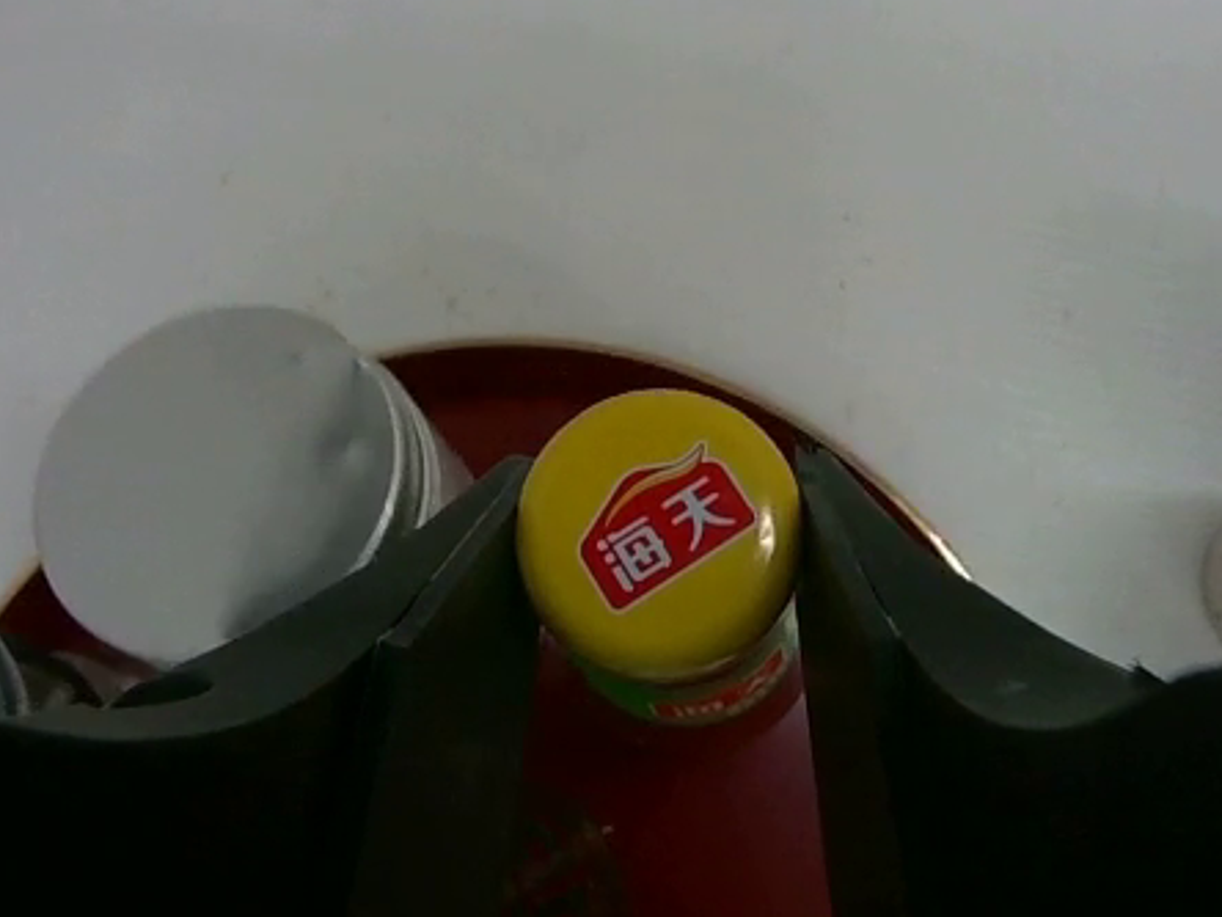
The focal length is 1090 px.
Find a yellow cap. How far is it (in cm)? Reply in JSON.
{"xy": [659, 508], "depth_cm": 12.2}
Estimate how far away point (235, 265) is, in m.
0.348
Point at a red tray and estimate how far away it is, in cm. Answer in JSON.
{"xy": [672, 874], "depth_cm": 27.9}
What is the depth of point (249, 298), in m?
0.344
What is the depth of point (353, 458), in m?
0.166
